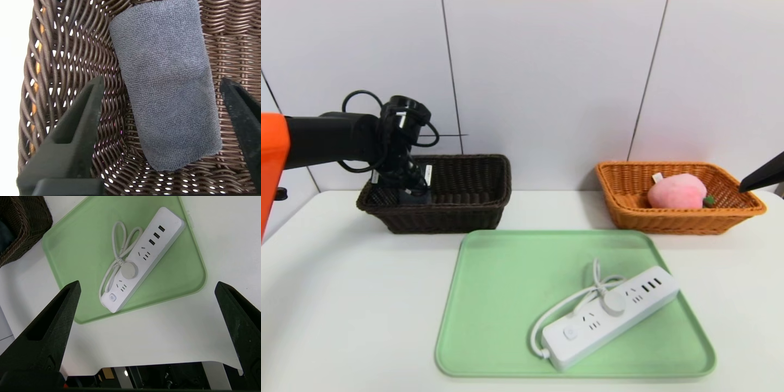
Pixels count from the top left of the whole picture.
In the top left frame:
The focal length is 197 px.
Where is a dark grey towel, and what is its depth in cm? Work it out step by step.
Pixel: (159, 39)
Edge pixels: (150, 2), (187, 164)
Span in pixels = √((187 - 150)² + (164 - 2)²) = 166 px
Physical span ≈ 11.7 cm
Depth = focal length · physical span / span in pixels = 197 · 11.7 / 166 = 13.9 cm
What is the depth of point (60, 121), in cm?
9.9
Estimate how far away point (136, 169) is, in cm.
17.5
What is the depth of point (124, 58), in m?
0.140
